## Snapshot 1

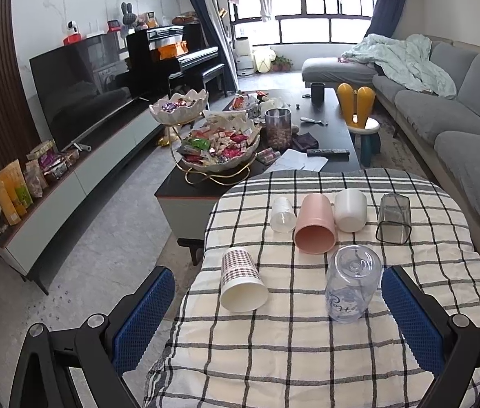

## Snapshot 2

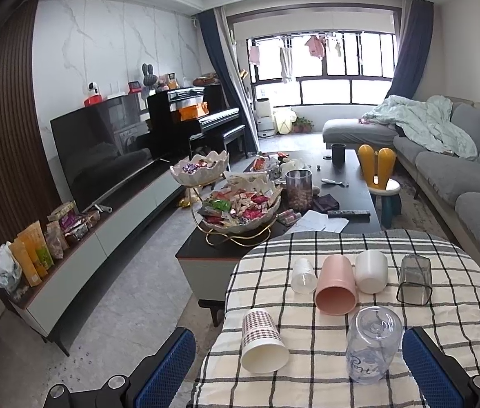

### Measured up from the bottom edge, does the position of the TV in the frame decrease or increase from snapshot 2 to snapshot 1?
increase

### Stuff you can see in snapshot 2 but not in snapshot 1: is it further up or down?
up

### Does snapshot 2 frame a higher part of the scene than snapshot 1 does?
yes

